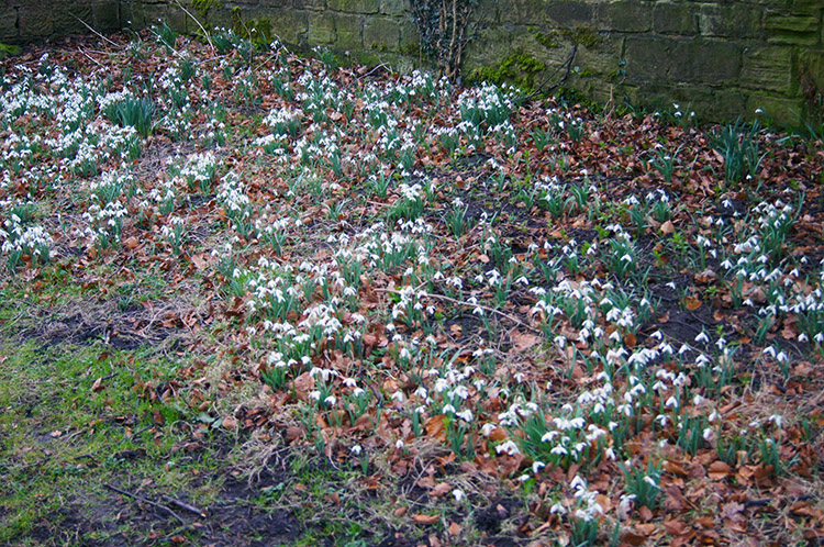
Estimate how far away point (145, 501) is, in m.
2.611
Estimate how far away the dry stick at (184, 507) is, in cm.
257.2
